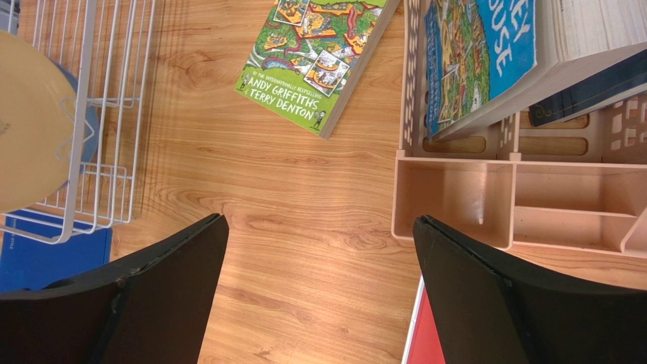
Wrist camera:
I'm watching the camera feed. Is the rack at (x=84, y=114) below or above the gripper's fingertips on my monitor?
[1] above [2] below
1
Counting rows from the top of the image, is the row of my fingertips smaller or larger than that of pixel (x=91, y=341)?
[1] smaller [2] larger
1
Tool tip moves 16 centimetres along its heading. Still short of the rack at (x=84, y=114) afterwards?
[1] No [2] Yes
2
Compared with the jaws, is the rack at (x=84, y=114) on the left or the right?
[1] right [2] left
2
